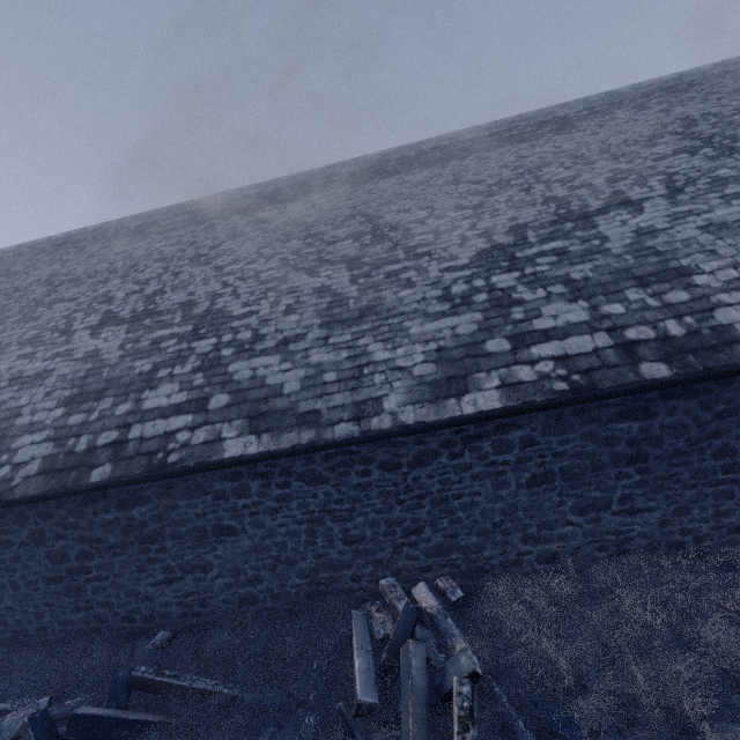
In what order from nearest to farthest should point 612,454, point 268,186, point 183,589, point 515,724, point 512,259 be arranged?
point 515,724 < point 612,454 < point 183,589 < point 512,259 < point 268,186

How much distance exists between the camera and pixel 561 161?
8648 millimetres

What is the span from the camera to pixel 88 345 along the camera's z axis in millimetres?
7723

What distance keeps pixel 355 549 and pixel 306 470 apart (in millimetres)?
1421

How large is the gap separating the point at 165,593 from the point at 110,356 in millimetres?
4493

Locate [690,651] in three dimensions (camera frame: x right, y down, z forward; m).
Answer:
(3.29, 2.89, 3.79)

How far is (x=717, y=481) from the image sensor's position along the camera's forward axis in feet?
16.4

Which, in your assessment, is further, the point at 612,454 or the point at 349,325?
the point at 349,325

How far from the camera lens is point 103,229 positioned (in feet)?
37.8

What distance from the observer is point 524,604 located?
15.2 ft

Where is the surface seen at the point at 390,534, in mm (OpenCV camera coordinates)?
(299, 2434, 5465)

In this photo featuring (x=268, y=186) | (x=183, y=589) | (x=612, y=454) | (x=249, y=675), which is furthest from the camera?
(x=268, y=186)

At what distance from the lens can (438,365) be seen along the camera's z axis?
553cm

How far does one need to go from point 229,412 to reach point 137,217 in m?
9.27

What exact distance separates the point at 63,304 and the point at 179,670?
856cm

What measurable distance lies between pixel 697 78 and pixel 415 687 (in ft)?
48.9

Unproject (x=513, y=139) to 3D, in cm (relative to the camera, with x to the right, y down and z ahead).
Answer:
(389, -623, 999)

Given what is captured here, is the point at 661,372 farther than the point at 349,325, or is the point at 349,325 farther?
the point at 349,325

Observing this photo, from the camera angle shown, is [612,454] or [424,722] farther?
[612,454]

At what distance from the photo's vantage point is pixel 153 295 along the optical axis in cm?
855

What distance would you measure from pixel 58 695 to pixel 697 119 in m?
16.0

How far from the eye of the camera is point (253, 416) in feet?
18.5

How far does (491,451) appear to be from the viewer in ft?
17.0
